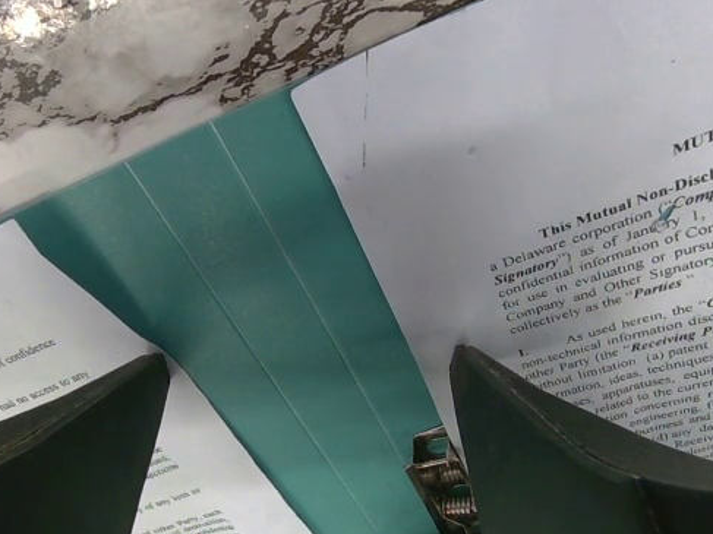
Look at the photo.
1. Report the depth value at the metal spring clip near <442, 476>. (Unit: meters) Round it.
Approx. 0.18 m
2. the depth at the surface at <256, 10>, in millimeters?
Approx. 105 mm
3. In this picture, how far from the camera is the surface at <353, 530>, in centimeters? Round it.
Approx. 19 cm
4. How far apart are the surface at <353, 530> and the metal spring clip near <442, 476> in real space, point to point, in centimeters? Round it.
Approx. 4 cm
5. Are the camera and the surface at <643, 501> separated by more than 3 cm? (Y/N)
Y
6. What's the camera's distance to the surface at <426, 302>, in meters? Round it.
Approx. 0.14 m
